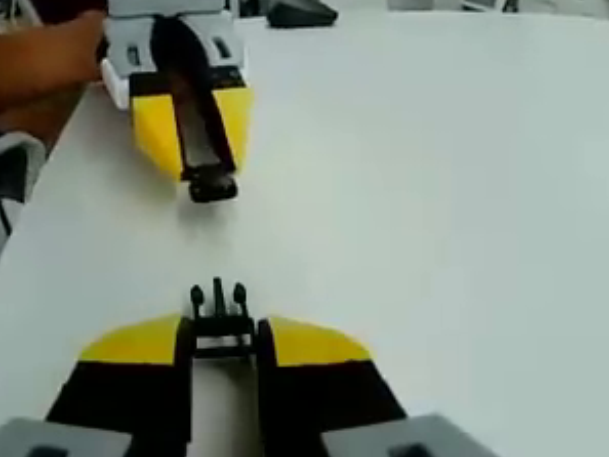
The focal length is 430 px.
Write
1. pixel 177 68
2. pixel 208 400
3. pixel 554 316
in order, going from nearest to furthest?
pixel 208 400 < pixel 554 316 < pixel 177 68

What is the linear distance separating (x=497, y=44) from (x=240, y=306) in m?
0.516

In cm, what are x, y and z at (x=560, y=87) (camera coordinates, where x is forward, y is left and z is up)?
(36.2, -26.3, 12.1)

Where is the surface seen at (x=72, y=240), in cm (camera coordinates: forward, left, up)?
(18.0, 10.5, -1.0)

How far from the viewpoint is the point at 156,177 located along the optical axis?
230 mm

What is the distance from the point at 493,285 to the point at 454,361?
0.141ft

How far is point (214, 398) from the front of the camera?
12.6 centimetres

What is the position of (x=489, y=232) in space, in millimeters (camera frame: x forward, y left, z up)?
(192, -87, -6)

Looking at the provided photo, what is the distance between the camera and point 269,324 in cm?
12.1

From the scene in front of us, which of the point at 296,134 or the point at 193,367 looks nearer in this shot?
the point at 193,367

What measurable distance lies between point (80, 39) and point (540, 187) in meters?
0.367

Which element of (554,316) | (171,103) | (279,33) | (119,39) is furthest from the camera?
(279,33)

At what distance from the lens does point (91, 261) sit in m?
0.170

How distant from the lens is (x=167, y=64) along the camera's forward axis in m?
0.256

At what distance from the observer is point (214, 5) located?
24.7 centimetres

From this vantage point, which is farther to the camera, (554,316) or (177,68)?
(177,68)

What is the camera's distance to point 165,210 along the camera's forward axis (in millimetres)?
205

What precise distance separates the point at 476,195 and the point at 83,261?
194 millimetres

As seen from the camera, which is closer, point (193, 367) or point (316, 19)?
point (193, 367)

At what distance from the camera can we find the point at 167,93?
20.6cm

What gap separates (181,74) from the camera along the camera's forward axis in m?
0.251

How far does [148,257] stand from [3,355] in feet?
0.248

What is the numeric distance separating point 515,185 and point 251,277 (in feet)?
0.510
